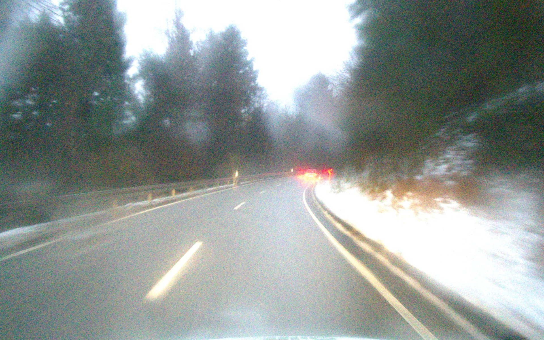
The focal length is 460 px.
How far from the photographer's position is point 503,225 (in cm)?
922

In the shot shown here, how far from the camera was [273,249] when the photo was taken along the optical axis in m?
8.61

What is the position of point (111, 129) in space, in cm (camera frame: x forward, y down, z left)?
(4598, -366, 1660)

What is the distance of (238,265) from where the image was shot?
24.4 ft

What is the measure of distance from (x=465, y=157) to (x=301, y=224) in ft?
16.7

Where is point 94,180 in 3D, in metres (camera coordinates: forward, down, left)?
(27.65, 0.78, 11.01)

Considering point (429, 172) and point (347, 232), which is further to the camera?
point (429, 172)

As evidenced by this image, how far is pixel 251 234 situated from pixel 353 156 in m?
21.9

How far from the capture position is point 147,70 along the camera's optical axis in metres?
43.4

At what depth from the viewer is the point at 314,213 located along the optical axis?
53.3 feet

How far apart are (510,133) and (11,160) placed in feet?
57.9

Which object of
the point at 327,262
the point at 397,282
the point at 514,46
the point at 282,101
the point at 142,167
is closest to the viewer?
the point at 397,282

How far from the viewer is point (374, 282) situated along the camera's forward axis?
21.0ft

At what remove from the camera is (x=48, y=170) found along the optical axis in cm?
1976

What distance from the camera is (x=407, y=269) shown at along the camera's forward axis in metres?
7.08

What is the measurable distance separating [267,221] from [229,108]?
47453 millimetres

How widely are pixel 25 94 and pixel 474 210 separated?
17.2 m

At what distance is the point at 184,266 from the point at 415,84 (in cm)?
1492

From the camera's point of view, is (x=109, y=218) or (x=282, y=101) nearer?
(x=109, y=218)

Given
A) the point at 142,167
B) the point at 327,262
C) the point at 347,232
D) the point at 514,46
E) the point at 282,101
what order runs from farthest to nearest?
the point at 282,101
the point at 142,167
the point at 514,46
the point at 347,232
the point at 327,262

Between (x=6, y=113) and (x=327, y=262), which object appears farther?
(x=6, y=113)

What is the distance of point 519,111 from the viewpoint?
47.5 ft

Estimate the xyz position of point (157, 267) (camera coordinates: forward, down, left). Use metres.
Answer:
(7.04, 1.47, 1.83)
